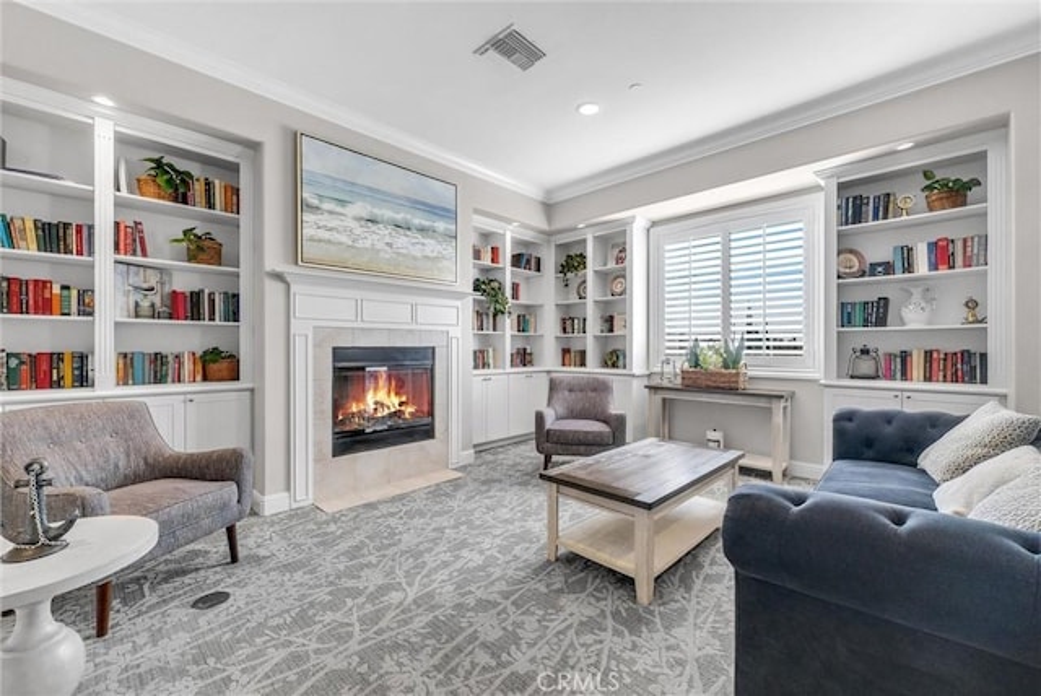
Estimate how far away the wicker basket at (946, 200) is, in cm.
322.7
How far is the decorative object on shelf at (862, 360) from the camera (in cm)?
364.1
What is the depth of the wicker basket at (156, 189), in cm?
295.7
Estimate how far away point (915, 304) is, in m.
3.45
